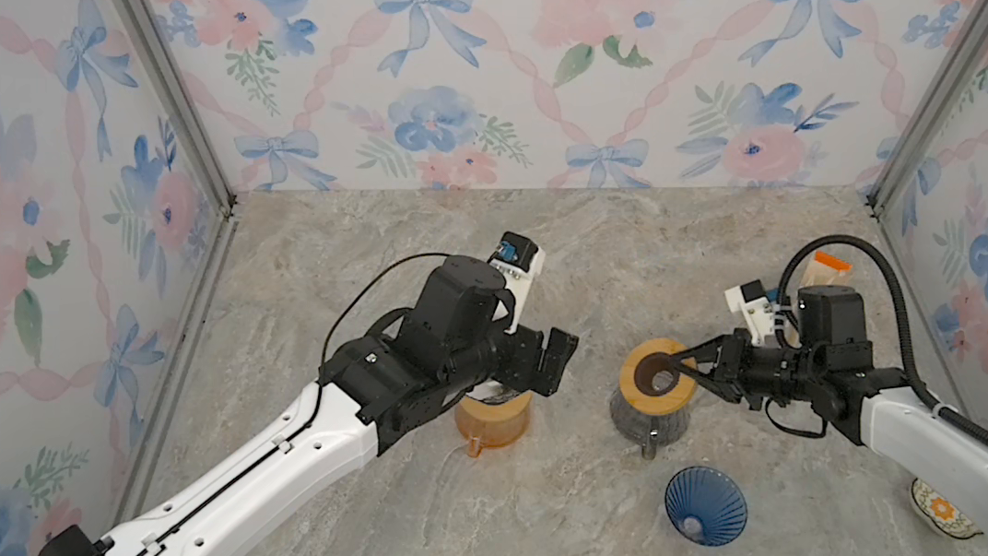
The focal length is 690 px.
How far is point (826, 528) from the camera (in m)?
0.869
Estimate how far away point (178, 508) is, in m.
0.442
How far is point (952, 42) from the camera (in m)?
1.030
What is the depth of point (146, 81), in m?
1.028
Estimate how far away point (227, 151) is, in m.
1.185
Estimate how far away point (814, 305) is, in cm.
72.4
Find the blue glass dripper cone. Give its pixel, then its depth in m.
(706, 508), 0.847 m
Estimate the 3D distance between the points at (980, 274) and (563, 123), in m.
0.670
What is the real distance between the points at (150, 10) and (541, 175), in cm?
65.5
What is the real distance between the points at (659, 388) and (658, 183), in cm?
50.8
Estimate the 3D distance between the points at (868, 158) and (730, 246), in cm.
30.7
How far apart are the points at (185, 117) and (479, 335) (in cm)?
76.6
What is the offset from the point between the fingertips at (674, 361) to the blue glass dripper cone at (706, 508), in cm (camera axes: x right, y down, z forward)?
3.6, 17.8, -1.6
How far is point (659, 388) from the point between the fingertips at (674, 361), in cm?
3.9
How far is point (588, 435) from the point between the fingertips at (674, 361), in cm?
17.2
